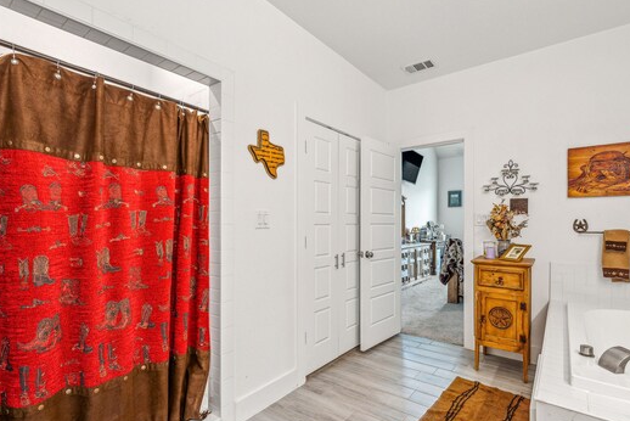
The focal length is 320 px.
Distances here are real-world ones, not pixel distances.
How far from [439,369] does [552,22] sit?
289 cm

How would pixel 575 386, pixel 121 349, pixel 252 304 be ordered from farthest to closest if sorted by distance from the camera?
pixel 252 304 → pixel 121 349 → pixel 575 386

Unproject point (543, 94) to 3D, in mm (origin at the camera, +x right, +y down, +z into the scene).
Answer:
(1987, -1003, 2747)

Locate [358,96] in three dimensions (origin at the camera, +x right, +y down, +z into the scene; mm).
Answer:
(439, -1116, 3236)

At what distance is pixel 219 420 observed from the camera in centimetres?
189

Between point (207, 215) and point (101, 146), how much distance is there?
618 mm

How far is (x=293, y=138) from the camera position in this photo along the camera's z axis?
8.13 ft

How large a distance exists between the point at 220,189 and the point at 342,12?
157cm

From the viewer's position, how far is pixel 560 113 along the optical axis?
8.71 feet

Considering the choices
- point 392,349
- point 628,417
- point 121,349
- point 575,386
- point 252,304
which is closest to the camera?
point 628,417

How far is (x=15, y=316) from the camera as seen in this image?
1327 mm

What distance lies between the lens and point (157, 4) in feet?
5.73

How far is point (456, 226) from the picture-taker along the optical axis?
26.1ft

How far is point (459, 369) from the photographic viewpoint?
2628 mm

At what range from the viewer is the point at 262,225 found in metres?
2.20

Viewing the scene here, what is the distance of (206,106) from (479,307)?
8.56ft

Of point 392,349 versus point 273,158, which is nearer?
point 273,158

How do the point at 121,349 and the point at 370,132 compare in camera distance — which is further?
the point at 370,132

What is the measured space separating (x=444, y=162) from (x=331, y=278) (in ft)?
21.7

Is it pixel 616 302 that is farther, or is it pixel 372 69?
pixel 372 69

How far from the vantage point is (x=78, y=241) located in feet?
5.10

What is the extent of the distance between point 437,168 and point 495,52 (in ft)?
18.5

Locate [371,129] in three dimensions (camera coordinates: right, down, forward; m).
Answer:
(0.61, -0.85, 3.44)
